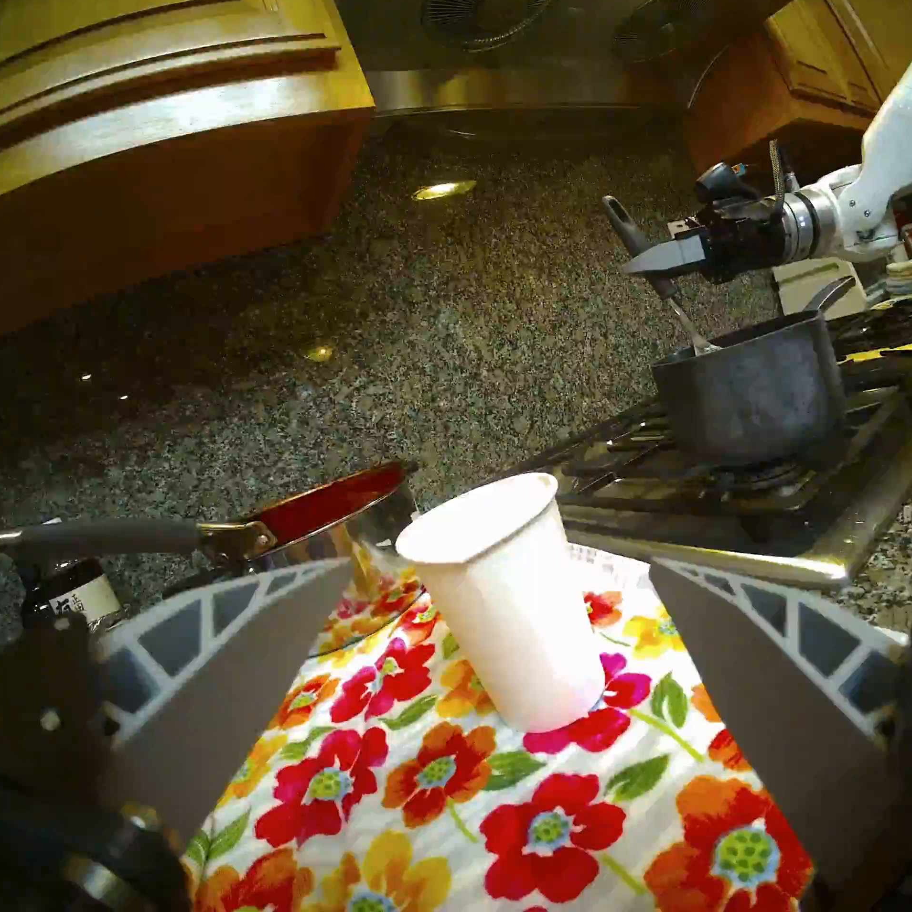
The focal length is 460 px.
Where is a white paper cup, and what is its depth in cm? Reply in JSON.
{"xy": [502, 599], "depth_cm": 18.9}
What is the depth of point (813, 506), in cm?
26.7
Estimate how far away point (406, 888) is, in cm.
14.6
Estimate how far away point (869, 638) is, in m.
0.062
